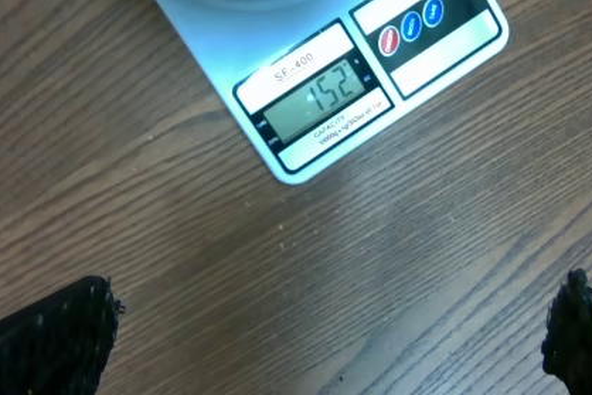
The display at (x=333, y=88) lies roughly 0.164 m from the fingertips.
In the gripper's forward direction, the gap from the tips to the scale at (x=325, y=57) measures 0.167 m.
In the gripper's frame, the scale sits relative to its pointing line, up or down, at 0.005 m up.
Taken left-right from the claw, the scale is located 0.008 m to the left.
